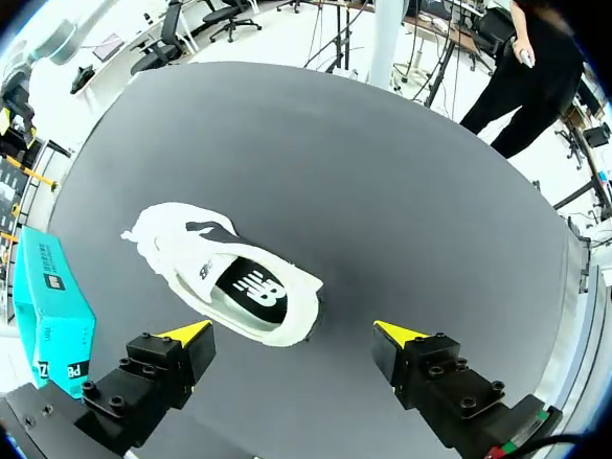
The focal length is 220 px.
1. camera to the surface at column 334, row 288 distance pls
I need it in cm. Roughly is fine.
26 cm.
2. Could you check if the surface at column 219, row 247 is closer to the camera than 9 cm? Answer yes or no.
no
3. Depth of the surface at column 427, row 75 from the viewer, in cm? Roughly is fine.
Somewhere near 132 cm.
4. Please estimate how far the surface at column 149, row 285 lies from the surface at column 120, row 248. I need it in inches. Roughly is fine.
They're about 5 in apart.
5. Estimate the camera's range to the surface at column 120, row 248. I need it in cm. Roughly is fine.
Roughly 31 cm from the viewpoint.
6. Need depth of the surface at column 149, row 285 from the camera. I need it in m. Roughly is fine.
About 0.28 m.
